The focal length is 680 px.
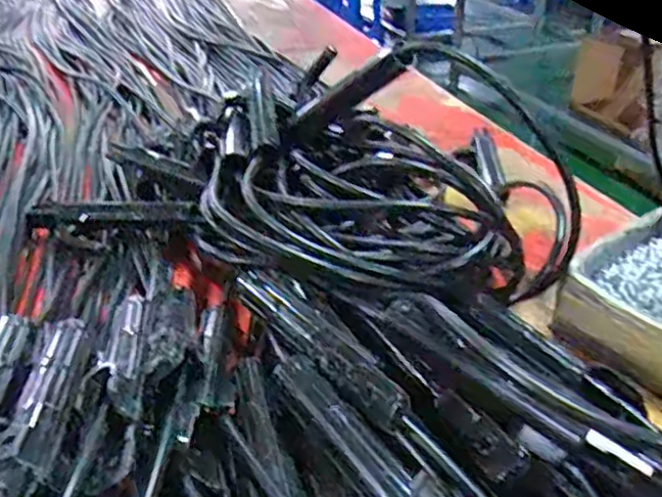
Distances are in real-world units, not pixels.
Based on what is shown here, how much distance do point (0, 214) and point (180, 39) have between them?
723mm

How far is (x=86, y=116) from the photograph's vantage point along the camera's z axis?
3.350 ft

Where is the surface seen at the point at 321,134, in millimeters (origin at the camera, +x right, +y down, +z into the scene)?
(-10, -116, 689)

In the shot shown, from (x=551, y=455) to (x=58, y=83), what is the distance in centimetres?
110.7

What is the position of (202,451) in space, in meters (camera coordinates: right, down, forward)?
(-0.078, 0.124, 0.415)

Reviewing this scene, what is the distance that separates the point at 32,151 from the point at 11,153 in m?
0.041

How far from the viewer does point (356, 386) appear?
39.7 centimetres

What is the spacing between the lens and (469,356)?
410 mm

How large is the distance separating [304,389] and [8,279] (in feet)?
1.298

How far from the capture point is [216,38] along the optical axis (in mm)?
1376

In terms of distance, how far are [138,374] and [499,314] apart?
268 mm

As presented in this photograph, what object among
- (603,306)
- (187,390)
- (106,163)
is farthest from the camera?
(106,163)

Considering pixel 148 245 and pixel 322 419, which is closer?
pixel 322 419

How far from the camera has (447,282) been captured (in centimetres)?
54.5

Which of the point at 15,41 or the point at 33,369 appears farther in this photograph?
the point at 15,41

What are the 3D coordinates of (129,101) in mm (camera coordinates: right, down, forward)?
(-316, -230, 1062)

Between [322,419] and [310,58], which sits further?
[310,58]

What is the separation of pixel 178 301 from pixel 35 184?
0.393m

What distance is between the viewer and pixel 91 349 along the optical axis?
0.440 m

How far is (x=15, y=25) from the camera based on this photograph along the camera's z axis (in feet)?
5.038

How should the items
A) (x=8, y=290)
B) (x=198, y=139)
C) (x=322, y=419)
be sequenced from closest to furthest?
(x=322, y=419) → (x=8, y=290) → (x=198, y=139)

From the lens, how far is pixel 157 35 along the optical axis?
4.555 ft

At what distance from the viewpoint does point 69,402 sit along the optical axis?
377 millimetres
